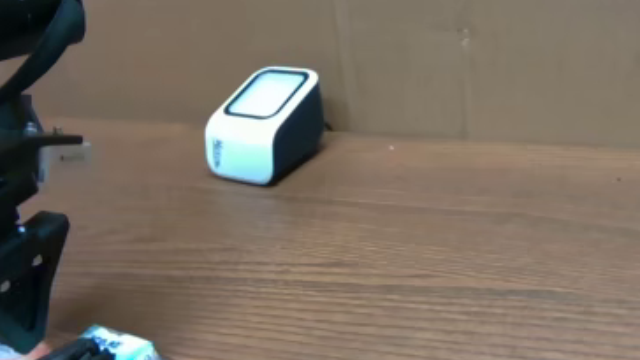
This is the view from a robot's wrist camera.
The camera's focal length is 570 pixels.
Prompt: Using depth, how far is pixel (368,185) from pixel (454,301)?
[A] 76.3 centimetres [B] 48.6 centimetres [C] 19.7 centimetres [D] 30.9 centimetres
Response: [C] 19.7 centimetres

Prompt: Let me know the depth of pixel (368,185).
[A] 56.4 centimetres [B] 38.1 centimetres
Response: [A] 56.4 centimetres

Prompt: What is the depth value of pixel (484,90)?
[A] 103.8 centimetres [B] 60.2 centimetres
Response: [B] 60.2 centimetres

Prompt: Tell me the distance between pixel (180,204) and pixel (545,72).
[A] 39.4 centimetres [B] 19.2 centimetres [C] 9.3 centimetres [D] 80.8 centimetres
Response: [A] 39.4 centimetres

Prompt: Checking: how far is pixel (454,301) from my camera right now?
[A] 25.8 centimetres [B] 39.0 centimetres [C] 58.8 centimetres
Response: [B] 39.0 centimetres

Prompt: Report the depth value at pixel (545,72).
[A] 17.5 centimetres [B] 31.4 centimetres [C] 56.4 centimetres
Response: [C] 56.4 centimetres

